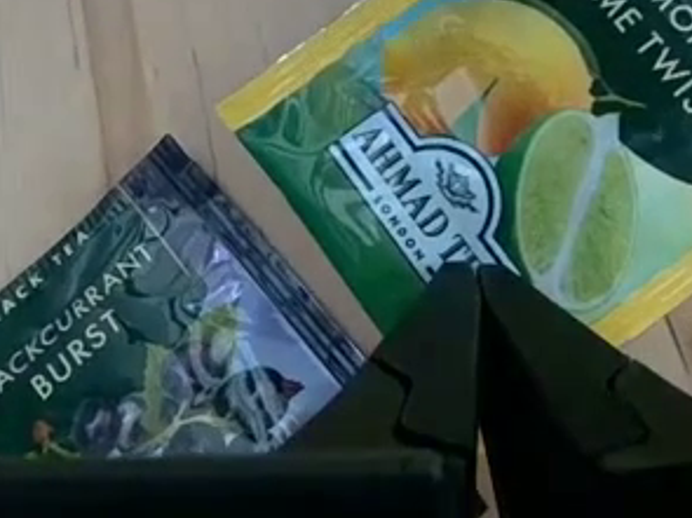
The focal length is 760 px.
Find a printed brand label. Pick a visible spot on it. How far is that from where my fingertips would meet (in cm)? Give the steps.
Where the fingertips would meet: at (488, 291), depth ≈ 10.9 cm
Printed brand label: at (423, 176), depth ≈ 10.6 cm
Ahead = object depth - fingertip depth = 10.6 - 10.9 = -0.3 cm
Right of the fingertips ≈ -0.9 cm
Down from the fingertips ≈ -1.7 cm
Distance = √(ahead² + right² + down²) = √((-0.3)² + (-0.9)² + (-1.7)²) = 1.9 cm
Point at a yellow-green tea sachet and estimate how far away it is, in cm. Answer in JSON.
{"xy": [578, 125], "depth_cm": 10.4}
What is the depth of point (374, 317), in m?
0.102
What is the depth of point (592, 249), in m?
0.099
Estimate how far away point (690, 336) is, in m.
0.096
